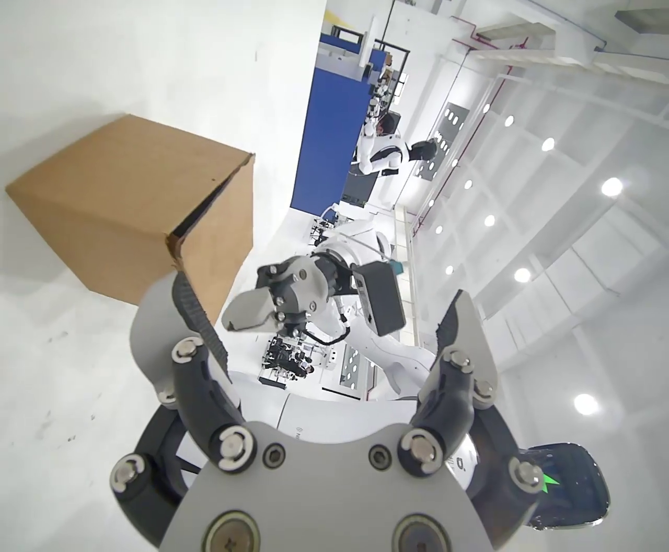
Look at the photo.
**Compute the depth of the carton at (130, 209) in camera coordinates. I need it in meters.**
The camera is 0.105m from the carton at (130, 209).

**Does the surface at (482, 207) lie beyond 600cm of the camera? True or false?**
true

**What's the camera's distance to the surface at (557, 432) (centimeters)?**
The surface at (557, 432) sits about 581.3cm away.

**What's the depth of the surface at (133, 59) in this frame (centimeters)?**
Roughly 13.2cm from the viewpoint.

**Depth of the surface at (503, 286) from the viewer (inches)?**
It's 302.7in away.

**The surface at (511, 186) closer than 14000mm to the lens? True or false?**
true

